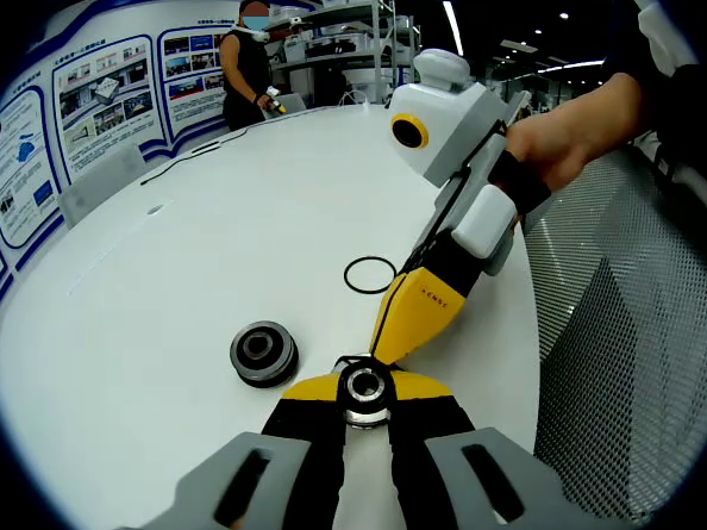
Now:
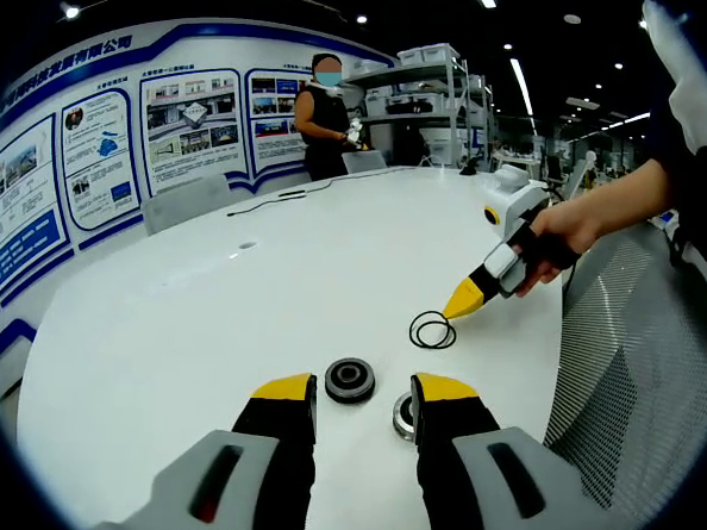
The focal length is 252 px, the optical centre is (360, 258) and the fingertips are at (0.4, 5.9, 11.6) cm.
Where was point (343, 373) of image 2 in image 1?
[251, 346]
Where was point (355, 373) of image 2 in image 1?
[266, 344]
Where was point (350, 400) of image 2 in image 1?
[267, 383]
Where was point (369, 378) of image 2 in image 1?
[286, 348]
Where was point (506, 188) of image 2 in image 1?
[437, 83]
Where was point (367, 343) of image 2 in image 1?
[290, 301]
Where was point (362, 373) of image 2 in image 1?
[276, 342]
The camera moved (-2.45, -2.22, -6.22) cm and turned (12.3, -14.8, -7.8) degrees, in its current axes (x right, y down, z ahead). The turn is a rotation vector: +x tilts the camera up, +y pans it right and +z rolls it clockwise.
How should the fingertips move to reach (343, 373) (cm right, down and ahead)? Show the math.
Same point in image 1: (251, 346)
Lens distortion: too large to triangulate
Estimated depth ≈ 19.8 cm
Right of the camera ≈ -1.4 cm
Down from the camera ≈ 9.7 cm
Offset = (right, down, depth) − fingertips = (-1.4, 9.7, 19.8) − (0.4, 5.9, 11.6) = (-1.8, 3.8, 8.2) cm
Is that point where the fingertips would close? no
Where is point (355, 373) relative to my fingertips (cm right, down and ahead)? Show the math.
Same point in image 1: (266, 344)
Lens distortion: too large to triangulate
Estimated depth ≈ 19.8 cm
Right of the camera ≈ -0.4 cm
Down from the camera ≈ 9.8 cm
Offset = (right, down, depth) − fingertips = (-0.4, 9.8, 19.8) − (0.4, 5.9, 11.6) = (-0.8, 3.9, 8.2) cm
Is that point where the fingertips would close? no
